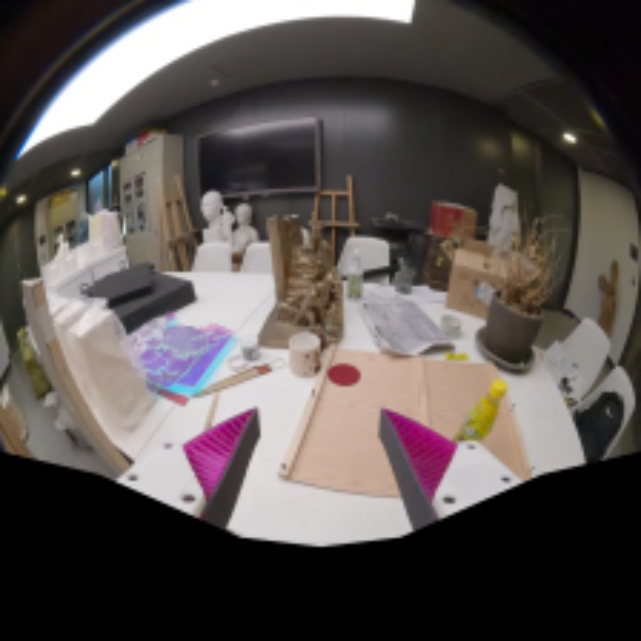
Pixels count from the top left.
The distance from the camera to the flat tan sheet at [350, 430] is 52.4 centimeters.
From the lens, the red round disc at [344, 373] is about 69.5 centimeters away.
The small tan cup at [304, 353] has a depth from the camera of 64.8 centimeters.
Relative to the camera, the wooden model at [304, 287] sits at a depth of 88.2 centimeters.
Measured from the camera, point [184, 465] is 8.1 centimeters away.
